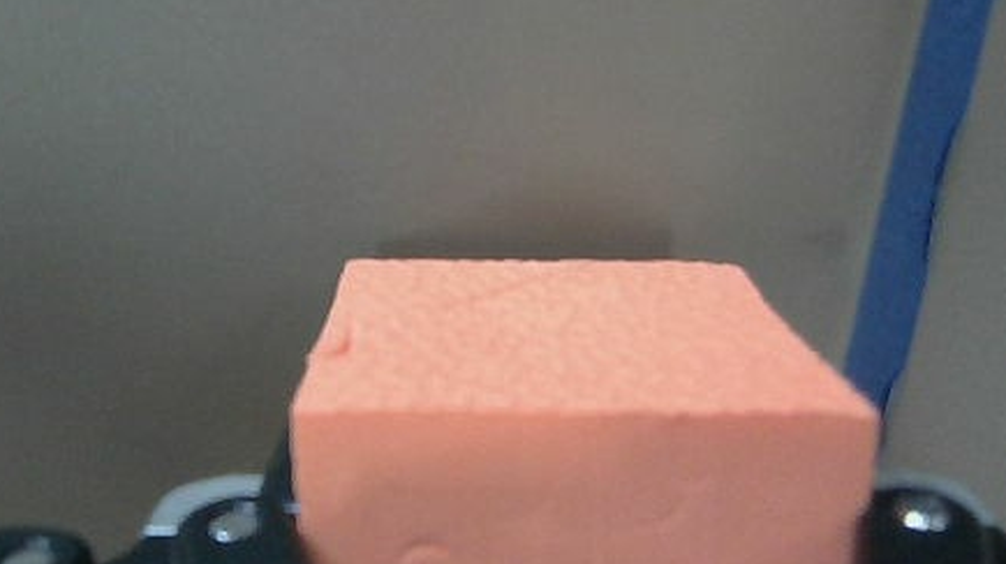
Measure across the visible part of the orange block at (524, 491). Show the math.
True size ~ 5.5 cm
Edges: (297, 491), (868, 491)
Apparent size = 868 - 297 = 571 px
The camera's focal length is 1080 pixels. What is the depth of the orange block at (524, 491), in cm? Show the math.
Distance = focal length * true size / apparent size = 1080 * 5.5 / 571 = 10.4 cm
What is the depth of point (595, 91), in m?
0.161
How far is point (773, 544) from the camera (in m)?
0.105
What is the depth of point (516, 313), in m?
0.133
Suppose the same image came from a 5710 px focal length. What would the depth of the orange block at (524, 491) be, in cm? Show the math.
Distance = focal length * true size / apparent size = 5710 * 5.5 / 571 = 55.0 cm
